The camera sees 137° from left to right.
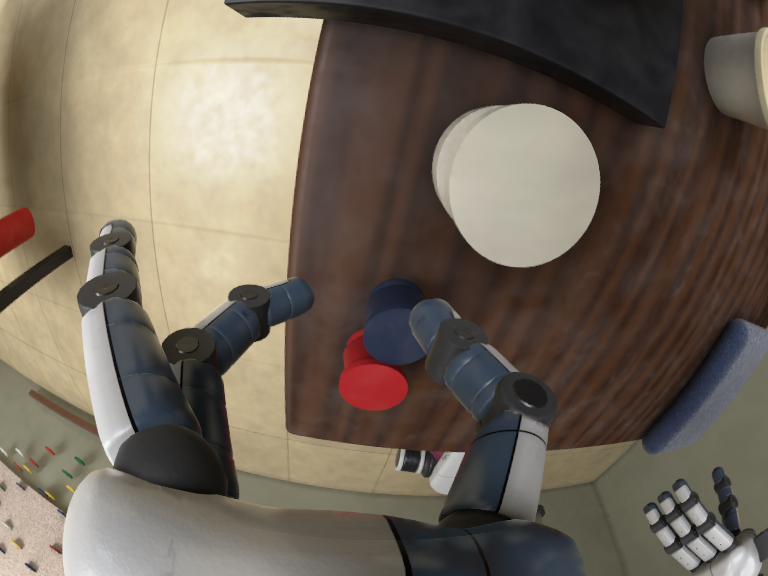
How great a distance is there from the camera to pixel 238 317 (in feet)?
0.324

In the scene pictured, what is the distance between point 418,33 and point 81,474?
2.967 m

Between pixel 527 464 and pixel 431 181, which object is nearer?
pixel 527 464

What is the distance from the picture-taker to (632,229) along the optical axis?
25.1cm

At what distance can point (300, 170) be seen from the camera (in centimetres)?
23.4

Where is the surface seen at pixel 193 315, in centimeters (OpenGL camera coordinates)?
(-82.6, -11.9, -122.3)

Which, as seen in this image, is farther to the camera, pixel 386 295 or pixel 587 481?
pixel 587 481

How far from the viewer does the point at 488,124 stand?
0.149m

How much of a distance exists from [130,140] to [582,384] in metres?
1.467

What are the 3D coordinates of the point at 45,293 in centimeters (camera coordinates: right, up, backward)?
(-205.9, -3.3, -117.2)

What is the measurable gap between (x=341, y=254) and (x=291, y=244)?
4.5cm

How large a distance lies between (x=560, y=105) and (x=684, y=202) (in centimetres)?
19.6

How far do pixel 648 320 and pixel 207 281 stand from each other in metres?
1.329

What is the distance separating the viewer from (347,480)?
1894 mm

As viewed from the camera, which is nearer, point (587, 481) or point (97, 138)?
point (97, 138)

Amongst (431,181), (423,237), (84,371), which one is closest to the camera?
(431,181)

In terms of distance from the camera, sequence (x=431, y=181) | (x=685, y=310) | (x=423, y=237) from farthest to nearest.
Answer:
(x=685, y=310)
(x=423, y=237)
(x=431, y=181)

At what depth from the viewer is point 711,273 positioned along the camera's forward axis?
274 mm

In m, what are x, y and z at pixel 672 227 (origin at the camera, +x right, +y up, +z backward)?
(0.316, 0.066, -0.247)

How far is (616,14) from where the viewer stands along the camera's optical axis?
0.415ft

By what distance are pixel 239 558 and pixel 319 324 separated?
287 millimetres

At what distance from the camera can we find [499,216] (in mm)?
175

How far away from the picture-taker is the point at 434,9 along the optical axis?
14.2 cm
